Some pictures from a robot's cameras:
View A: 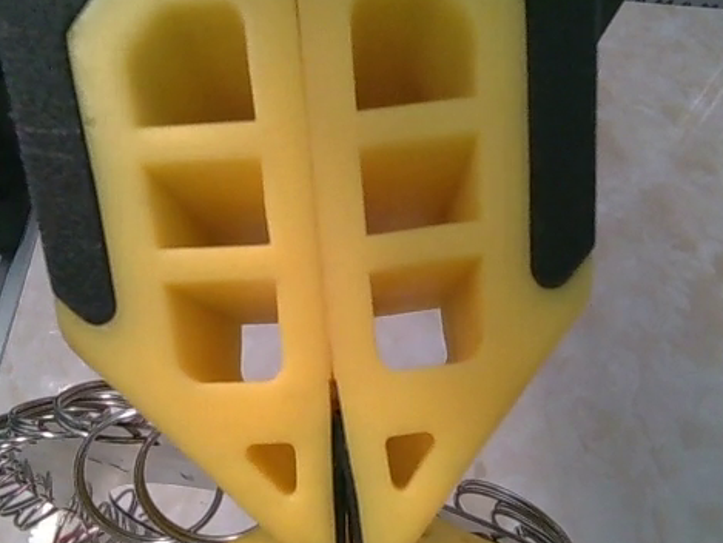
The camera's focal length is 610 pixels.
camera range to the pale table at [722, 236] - 478 mm
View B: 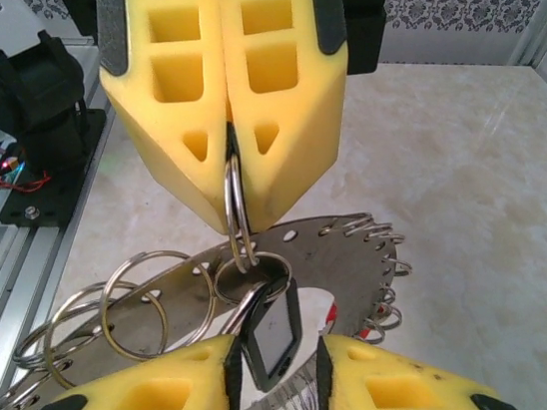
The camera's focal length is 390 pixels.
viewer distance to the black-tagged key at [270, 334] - 130 mm
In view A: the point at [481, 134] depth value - 54 mm
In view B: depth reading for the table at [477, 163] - 519 mm
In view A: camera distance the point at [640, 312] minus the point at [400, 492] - 365 mm
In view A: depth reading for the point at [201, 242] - 66 mm
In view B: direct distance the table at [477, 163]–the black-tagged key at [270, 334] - 486 mm
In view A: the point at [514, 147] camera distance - 55 mm
